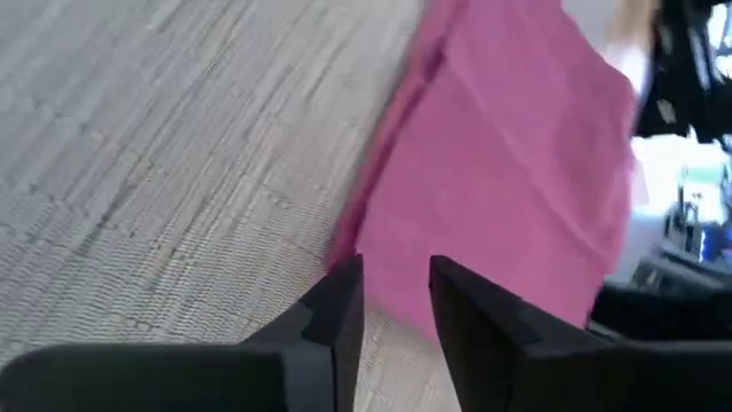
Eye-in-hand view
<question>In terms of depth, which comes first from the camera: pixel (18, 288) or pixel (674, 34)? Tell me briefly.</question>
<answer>Pixel (18, 288), by the look of it.</answer>
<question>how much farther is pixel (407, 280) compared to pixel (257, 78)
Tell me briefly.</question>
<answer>0.053 meters.</answer>
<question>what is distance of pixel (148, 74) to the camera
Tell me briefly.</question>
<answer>About 0.105 meters.</answer>
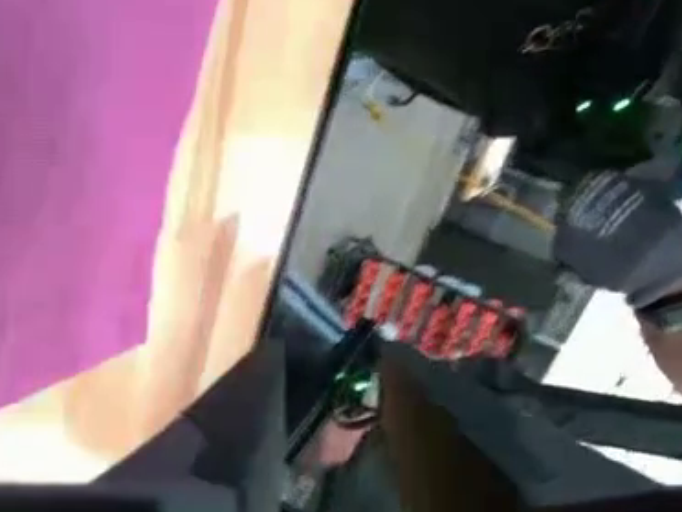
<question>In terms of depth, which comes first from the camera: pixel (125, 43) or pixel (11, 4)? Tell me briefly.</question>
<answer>Pixel (11, 4), by the look of it.</answer>
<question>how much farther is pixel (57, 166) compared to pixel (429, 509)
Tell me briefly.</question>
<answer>0.044 meters.</answer>
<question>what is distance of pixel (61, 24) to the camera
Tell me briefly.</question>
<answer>About 0.111 meters.</answer>
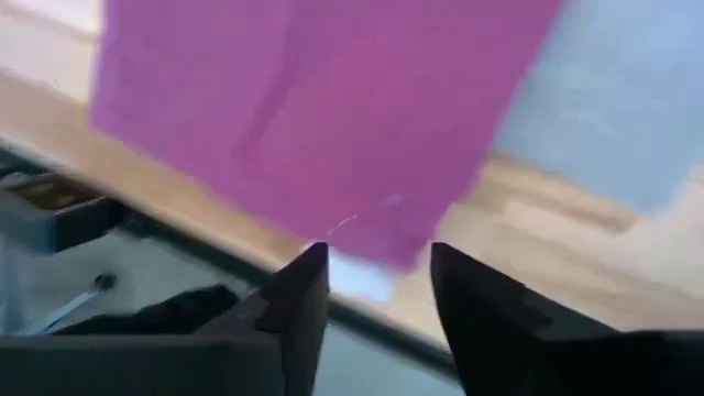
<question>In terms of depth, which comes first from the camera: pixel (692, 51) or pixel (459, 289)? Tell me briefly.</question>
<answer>Pixel (459, 289), by the look of it.</answer>
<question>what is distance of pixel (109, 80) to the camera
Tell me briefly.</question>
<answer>About 0.224 meters.</answer>
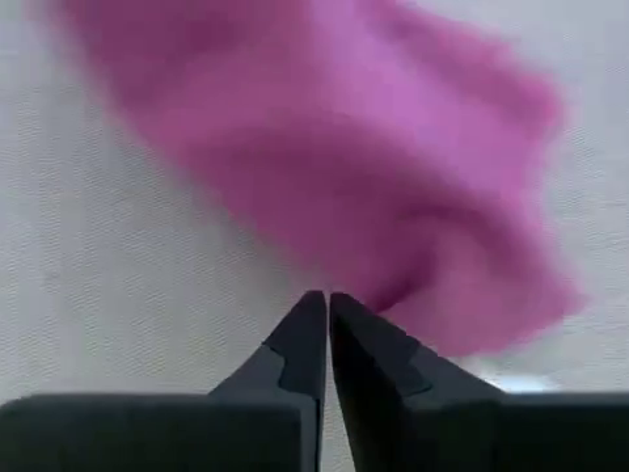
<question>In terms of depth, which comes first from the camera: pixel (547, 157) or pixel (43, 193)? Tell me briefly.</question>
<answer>Pixel (43, 193), by the look of it.</answer>
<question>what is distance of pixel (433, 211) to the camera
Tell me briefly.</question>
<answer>About 0.147 meters.</answer>
